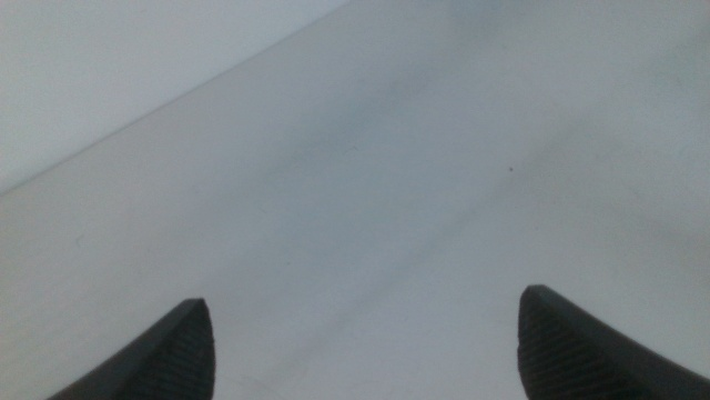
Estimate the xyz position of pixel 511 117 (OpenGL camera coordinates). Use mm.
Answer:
(163, 86, -524)

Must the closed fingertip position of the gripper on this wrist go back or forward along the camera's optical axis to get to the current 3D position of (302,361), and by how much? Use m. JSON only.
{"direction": "forward", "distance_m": 0.269}

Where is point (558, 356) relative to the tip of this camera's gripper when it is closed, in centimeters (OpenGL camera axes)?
(3.6, 0.0, 2.0)

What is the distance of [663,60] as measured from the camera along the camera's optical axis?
0.541 m

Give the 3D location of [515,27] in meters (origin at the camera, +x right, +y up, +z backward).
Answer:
(0.197, 0.211, -0.620)

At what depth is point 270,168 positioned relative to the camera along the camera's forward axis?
529 millimetres

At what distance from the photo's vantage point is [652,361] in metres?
0.082

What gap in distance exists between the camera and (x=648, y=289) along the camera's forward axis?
389 millimetres

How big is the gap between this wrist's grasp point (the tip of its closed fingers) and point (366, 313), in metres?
0.294

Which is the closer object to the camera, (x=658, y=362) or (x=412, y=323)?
(x=658, y=362)

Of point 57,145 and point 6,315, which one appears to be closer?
point 6,315

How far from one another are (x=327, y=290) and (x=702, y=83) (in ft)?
1.422

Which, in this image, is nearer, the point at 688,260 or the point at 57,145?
the point at 688,260

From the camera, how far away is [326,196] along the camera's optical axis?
0.493m

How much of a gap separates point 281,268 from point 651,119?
0.385 meters

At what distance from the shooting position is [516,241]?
0.431 meters

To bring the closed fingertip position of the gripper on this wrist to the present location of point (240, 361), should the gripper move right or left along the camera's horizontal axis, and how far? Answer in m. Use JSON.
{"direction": "left", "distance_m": 0.094}

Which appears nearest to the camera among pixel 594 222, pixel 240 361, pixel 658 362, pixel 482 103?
pixel 658 362

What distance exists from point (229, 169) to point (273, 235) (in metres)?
0.109

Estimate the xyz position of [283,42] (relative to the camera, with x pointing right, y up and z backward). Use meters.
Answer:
(-0.096, 0.210, -0.675)

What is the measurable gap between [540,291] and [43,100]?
1.875 feet

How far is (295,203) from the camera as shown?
0.493 metres

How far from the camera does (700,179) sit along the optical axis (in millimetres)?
443

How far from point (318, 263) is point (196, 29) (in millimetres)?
328

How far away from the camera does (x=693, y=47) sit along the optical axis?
0.547 metres

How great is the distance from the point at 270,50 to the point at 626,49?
429mm

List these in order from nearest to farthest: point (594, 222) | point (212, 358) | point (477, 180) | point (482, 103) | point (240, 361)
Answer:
point (212, 358) → point (240, 361) → point (594, 222) → point (477, 180) → point (482, 103)
